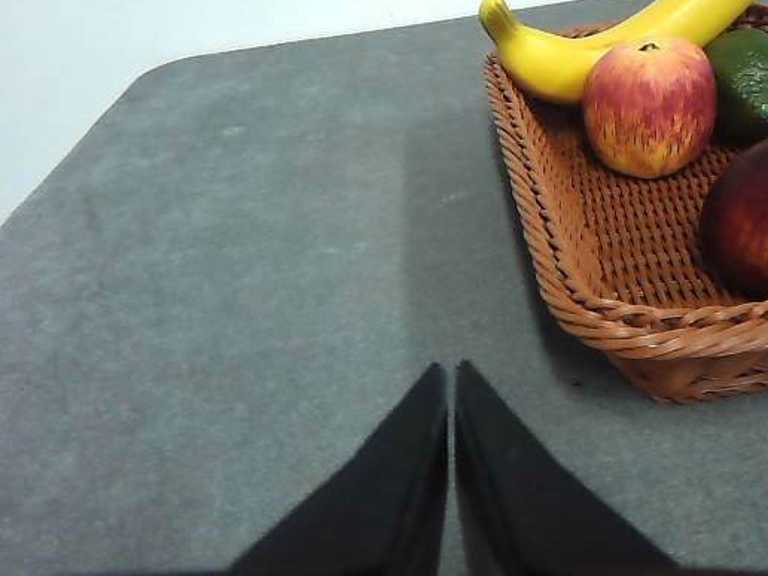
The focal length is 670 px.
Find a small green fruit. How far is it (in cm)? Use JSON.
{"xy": [755, 81], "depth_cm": 36.3}
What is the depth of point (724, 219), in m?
0.28
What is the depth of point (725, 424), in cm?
24.9
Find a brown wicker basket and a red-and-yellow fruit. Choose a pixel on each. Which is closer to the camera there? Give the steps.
Brown wicker basket: at (605, 308), depth ≈ 21.6 cm
Red-and-yellow fruit: at (649, 106), depth ≈ 34.2 cm
Compare the depths: 21.6 < 34.2
Answer: brown wicker basket
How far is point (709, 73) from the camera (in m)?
0.35
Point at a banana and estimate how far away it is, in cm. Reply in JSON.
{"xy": [664, 5], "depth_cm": 40.9}
